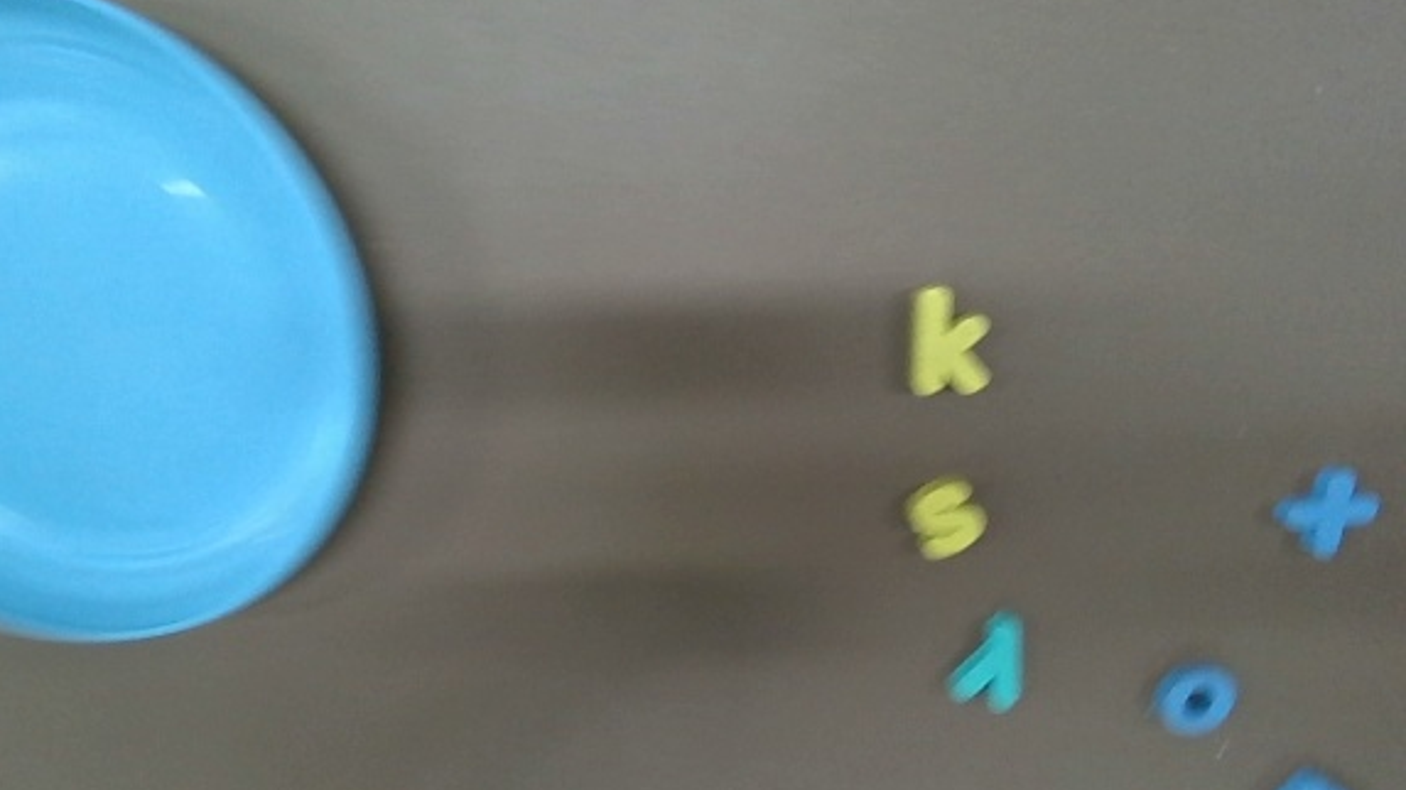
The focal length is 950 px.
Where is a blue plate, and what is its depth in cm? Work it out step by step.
Location: (106, 322)
Opposite edges: (106, 3), (106, 639)
Size in pixels = 639 - 3 = 636 px
True size ≈ 19.3 cm
Distance = focal length · true size / size in pixels = 950 · 19.3 / 636 = 28.8 cm
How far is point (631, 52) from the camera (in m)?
0.277
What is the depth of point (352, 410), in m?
0.287
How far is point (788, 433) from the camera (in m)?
0.315
